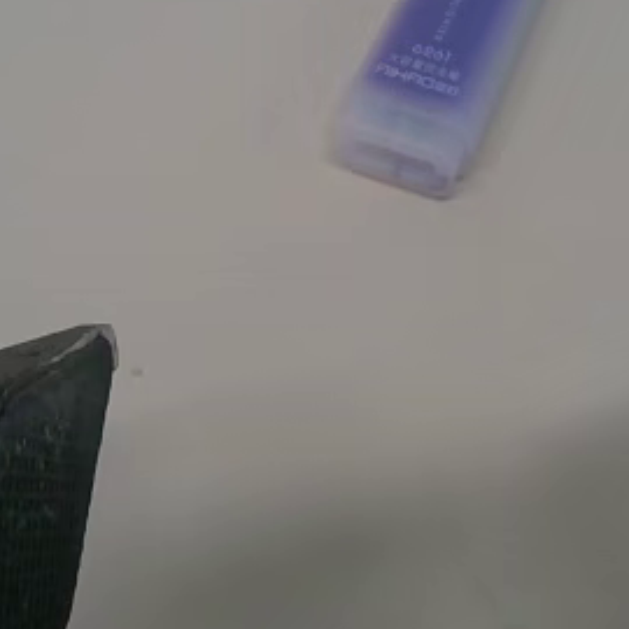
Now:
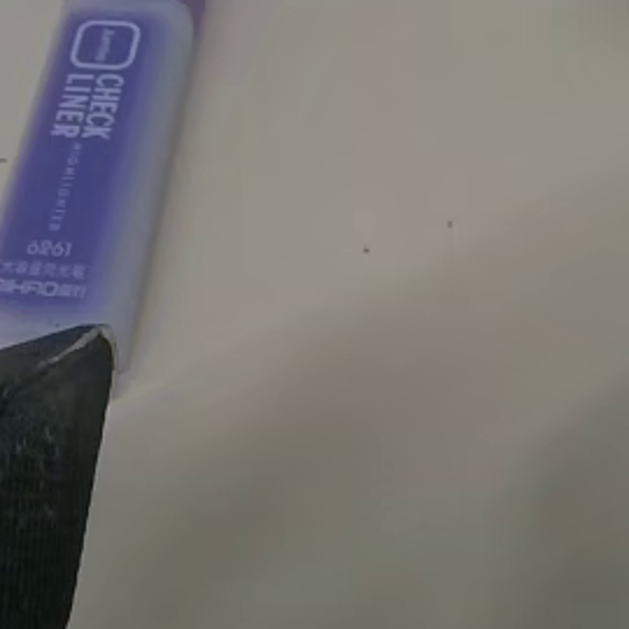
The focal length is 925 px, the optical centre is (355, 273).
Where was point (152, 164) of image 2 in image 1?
[523, 16]
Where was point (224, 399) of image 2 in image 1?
[546, 223]
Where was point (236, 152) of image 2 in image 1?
[588, 34]
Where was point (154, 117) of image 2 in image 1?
out of view
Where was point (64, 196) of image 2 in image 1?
[449, 17]
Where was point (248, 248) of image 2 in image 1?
[586, 111]
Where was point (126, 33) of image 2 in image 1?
out of view
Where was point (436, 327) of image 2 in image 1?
out of view
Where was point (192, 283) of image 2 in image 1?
[531, 126]
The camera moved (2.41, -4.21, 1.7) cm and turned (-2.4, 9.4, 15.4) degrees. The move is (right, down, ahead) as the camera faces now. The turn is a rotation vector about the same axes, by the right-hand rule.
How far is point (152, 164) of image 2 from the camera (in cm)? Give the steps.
Same point in image 1: (523, 16)
Lens distortion: small
With the camera's turn undone = (523, 16) rotated by (2.4, -9.4, -15.4) degrees = (293, -38)
Disparity in y = -38 − 164 = -202 px
Pixels from centre = -38 − 273 = -311 px
Depth = (focal length × move down − pixels from centre × move ahead) / disparity = (925 × (-4.21) − (-311) × 1.7) / (-202) = (-3894.25 − (-528.7)) / (-202) = -3365.55 / (-202) = 16.7 cm
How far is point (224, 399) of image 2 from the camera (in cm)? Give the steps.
Same point in image 1: (546, 223)
Lens distortion: small
With the camera's turn undone = (546, 223) rotated by (2.4, -9.4, -15.4) degrees = (369, 158)
Disparity in y = 158 − 399 = -241 px
Pixels from centre = 158 − 273 = -115 px
Depth = (focal length × move down − pixels from centre × move ahead) / disparity = (925 × (-4.21) − (-115) × 1.7) / (-241) = (-3894.25 − (-195.5)) / (-241) = -3698.75 / (-241) = 15.3 cm
